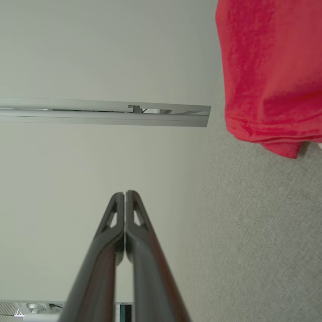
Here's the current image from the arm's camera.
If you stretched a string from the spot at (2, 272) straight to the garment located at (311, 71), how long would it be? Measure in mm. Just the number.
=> 1271
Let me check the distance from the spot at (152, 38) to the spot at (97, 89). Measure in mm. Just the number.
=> 200
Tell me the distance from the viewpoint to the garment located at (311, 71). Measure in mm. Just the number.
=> 127
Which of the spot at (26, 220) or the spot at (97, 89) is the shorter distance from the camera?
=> spot at (97, 89)
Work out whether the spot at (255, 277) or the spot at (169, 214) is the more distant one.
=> spot at (169, 214)
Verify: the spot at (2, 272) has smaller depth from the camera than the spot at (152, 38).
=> No
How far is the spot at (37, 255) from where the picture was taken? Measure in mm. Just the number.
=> 880
